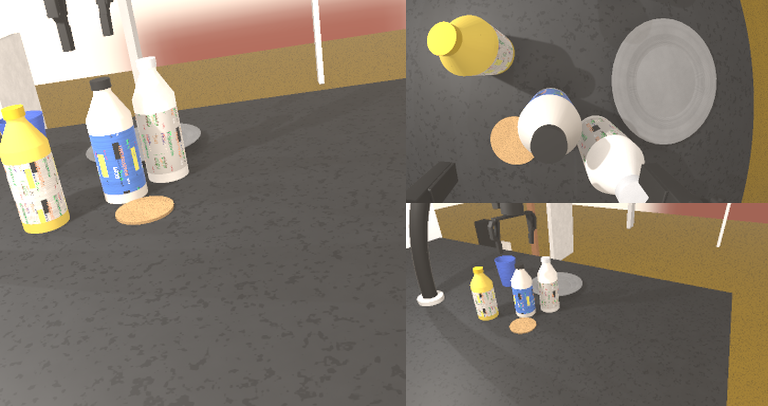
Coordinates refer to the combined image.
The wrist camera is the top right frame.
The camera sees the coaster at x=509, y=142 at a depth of 13 inches.
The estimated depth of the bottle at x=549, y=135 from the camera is 6 inches.
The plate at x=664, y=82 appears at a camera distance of 14 inches.
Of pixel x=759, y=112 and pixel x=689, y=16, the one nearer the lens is pixel x=689, y=16.
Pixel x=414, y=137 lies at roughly 12 inches from the camera.
